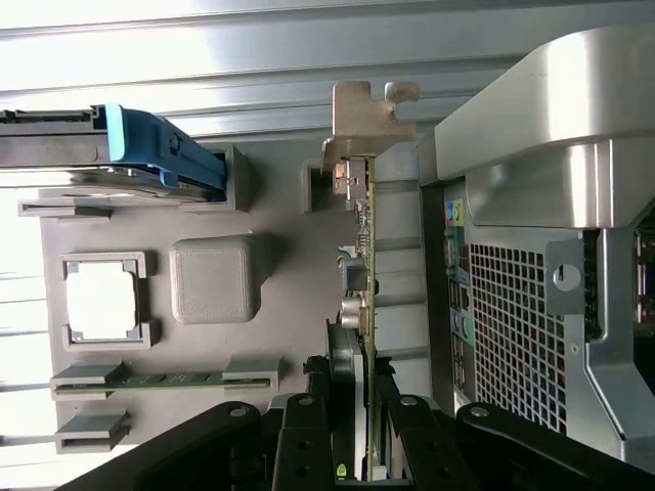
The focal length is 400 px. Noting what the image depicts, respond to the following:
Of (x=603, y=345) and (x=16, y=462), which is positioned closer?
(x=603, y=345)

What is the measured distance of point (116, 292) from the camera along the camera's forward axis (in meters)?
0.259

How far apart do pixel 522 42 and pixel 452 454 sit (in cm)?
29.0

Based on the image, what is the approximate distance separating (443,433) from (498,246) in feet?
0.408

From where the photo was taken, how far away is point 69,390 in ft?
0.828

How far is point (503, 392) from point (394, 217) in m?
0.131

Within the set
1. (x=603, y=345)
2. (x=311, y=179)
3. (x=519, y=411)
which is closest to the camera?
(x=603, y=345)

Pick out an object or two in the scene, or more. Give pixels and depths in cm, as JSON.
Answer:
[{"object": "tray", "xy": [292, 308], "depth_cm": 27.9}]

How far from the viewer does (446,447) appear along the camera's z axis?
0.081 m

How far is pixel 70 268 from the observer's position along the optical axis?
0.853 ft

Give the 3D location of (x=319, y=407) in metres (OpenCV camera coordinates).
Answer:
(-0.002, 0.040, 0.102)

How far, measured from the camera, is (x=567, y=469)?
77mm

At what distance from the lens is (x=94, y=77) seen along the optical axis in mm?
273

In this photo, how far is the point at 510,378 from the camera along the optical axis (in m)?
0.188

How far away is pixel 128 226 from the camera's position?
10.71 inches

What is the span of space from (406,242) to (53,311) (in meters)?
0.249

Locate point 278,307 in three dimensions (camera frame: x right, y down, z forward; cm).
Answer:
(-3.3, 3.9, 27.9)

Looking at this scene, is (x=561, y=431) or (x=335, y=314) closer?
(x=561, y=431)
